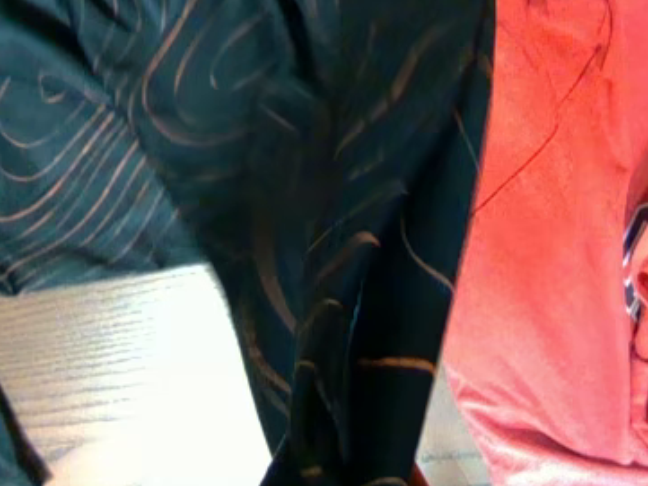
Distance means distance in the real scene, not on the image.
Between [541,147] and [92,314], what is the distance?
9.77 inches

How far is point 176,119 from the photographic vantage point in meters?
0.28

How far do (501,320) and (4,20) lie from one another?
0.28m

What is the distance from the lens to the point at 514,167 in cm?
27.7

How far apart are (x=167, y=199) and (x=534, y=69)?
18.7cm

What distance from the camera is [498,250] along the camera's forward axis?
0.28 m

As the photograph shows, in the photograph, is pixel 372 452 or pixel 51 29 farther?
pixel 51 29

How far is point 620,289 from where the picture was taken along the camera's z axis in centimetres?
26.8

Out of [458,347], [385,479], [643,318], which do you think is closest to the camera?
[385,479]

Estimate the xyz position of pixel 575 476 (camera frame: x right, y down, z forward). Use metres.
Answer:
(0.127, 0.118, 0.293)

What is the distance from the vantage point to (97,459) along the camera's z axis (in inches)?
13.52

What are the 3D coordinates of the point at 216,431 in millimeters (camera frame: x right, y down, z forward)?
(-61, 107, 337)

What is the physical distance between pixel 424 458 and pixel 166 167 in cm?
21.8

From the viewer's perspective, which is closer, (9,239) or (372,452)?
(372,452)

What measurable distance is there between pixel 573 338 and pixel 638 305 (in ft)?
0.11

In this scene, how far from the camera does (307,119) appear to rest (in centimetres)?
26.4

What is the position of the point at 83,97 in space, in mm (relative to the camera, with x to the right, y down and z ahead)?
(-118, -72, 286)

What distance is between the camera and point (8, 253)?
1.021ft

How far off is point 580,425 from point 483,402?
0.157 feet

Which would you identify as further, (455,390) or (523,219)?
(455,390)

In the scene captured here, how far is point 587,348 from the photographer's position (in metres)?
0.28

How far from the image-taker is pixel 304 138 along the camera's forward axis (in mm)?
265

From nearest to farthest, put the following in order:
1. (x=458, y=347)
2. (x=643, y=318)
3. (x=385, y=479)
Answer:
1. (x=385, y=479)
2. (x=643, y=318)
3. (x=458, y=347)
